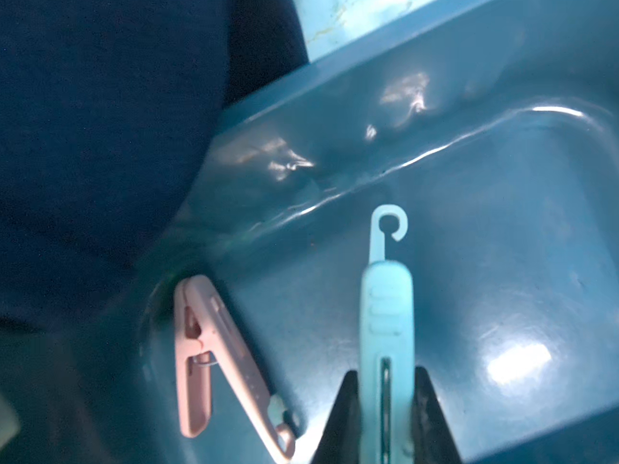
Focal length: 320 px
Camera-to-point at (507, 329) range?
11.7 cm
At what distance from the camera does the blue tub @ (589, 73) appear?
9.3 cm
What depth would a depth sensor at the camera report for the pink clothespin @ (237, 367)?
13.5 cm
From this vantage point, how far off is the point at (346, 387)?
8.6 cm
